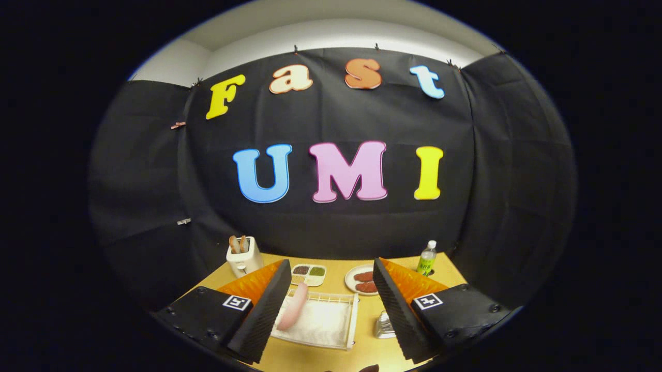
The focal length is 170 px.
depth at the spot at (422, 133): 27.4 inches
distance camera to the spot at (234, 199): 30.7 inches
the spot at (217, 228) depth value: 31.7 inches
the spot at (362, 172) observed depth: 29.2 inches
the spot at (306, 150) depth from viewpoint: 28.8 inches
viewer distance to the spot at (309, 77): 26.2 inches
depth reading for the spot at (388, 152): 28.4 inches
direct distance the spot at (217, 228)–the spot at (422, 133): 49.5 inches
